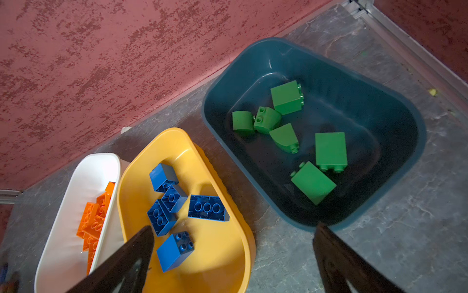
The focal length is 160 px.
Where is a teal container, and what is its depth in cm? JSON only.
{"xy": [350, 104], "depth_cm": 21.5}
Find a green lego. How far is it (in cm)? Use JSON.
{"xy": [309, 179], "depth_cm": 19.8}
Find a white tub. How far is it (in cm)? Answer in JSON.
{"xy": [62, 266], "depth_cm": 33.1}
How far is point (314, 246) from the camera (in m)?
0.09
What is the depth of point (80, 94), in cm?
35.9
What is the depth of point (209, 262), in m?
0.24
